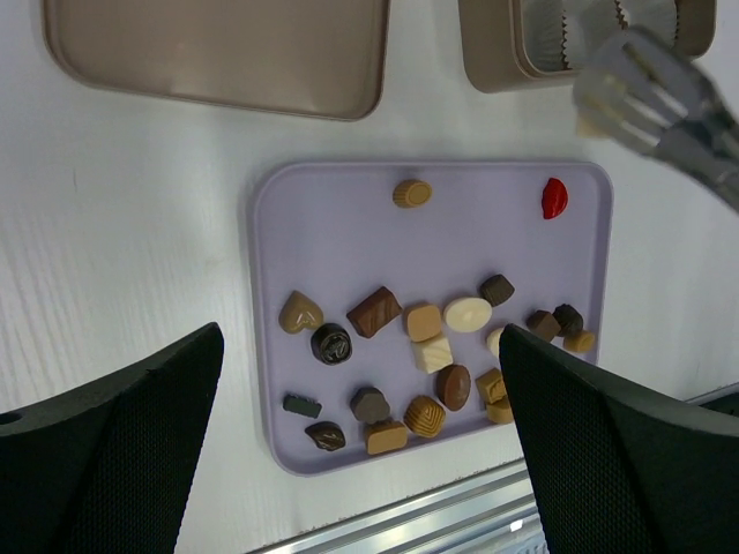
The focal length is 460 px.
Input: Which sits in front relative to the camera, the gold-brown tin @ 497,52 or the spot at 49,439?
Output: spot at 49,439
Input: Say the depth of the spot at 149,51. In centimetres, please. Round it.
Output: 25
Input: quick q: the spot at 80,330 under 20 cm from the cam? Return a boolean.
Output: false
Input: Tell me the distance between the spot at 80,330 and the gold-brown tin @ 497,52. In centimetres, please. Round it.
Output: 31
